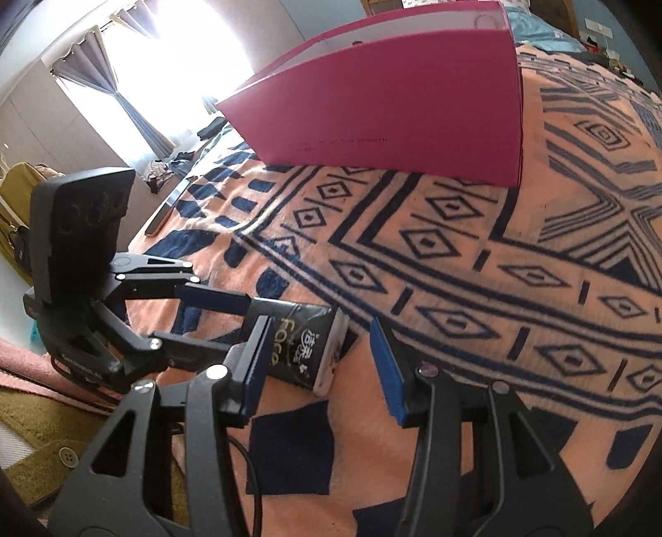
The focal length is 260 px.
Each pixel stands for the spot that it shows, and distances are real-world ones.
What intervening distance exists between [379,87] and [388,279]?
118 millimetres

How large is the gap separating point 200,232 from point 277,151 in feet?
0.433

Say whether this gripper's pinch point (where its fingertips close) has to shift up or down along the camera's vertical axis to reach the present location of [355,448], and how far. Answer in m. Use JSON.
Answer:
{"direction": "down", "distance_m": 0.054}

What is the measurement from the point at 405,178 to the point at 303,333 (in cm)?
13.5

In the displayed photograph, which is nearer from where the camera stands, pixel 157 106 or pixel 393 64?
pixel 393 64

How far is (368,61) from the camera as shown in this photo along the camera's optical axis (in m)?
0.112

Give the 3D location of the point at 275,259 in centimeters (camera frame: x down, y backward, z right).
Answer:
(0.0, -19.9, -3.6)

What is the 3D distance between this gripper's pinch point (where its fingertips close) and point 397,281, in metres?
0.051

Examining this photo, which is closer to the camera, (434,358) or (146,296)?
(434,358)

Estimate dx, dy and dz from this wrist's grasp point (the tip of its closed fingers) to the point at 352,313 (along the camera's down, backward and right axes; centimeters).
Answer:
(-0.5, -1.4, 1.7)

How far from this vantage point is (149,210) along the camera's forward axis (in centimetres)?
174.5

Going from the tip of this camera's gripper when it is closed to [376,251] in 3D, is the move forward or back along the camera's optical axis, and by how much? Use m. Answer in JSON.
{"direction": "forward", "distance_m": 0.030}

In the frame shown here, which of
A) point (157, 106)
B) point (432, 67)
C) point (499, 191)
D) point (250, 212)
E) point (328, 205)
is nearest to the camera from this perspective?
point (432, 67)

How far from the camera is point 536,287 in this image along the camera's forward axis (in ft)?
0.315

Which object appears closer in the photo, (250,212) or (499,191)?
(499,191)

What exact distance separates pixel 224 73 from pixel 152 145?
3.278 feet

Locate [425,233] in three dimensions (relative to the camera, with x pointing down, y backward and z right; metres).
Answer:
(-0.016, -0.148, 0.065)

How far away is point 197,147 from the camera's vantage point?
6.281 feet

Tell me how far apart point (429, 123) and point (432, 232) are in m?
0.069

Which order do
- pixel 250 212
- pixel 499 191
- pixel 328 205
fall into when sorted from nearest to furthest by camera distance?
pixel 499 191
pixel 328 205
pixel 250 212

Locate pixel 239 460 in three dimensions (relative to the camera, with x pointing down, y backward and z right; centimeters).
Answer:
(12.5, -11.5, -5.0)

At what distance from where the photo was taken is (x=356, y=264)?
161mm

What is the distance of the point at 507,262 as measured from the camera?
112 millimetres

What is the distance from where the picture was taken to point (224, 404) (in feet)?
0.202

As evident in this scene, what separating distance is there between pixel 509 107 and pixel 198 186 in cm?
43.7

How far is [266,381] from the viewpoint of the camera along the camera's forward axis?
0.140 metres

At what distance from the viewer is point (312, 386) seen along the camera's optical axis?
11.1 centimetres
